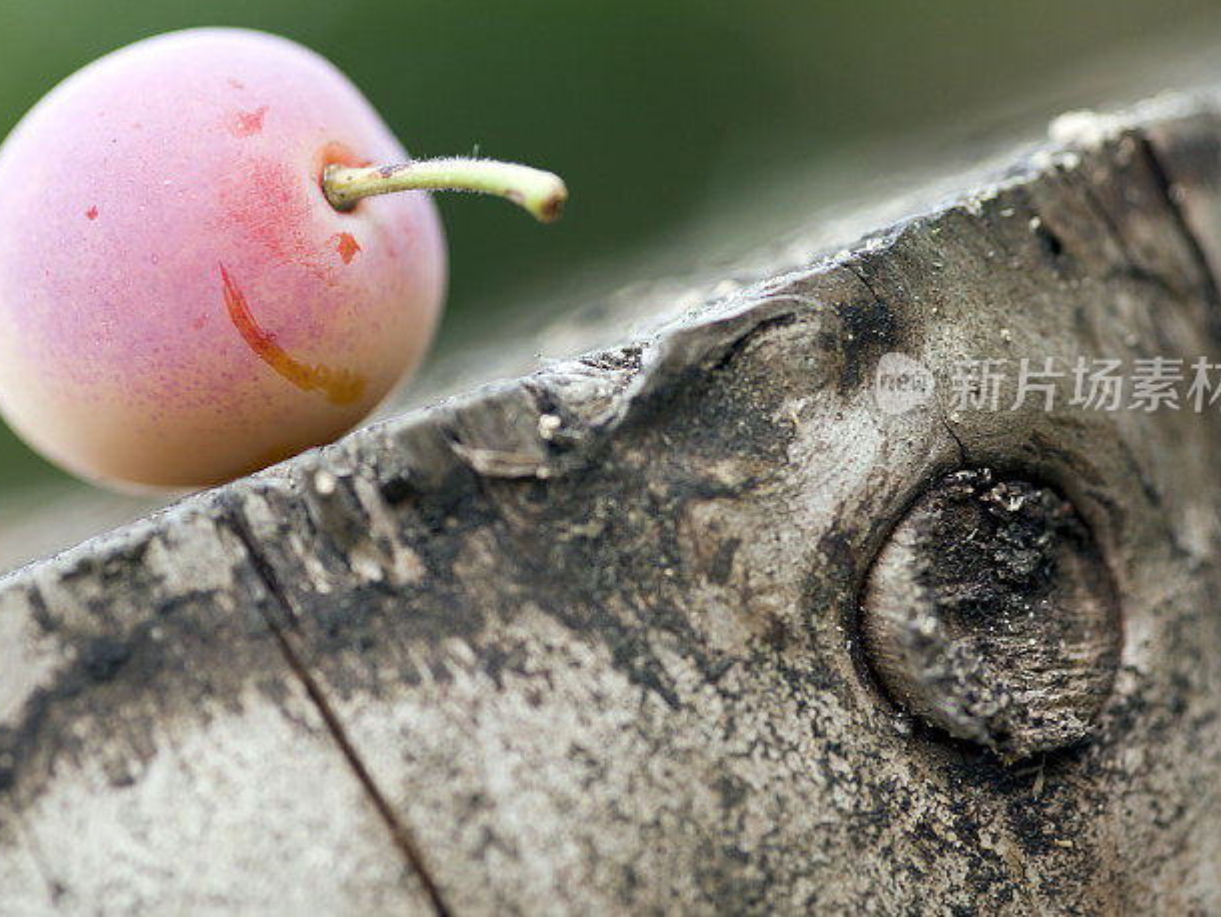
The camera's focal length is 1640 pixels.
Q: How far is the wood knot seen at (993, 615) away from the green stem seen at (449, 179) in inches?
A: 1.6 inches
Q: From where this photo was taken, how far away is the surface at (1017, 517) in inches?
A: 3.9 inches
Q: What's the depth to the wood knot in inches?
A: 3.9 inches
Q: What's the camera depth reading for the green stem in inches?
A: 3.9 inches
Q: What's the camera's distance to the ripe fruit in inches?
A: 4.0 inches
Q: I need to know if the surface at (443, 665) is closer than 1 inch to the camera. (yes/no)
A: No
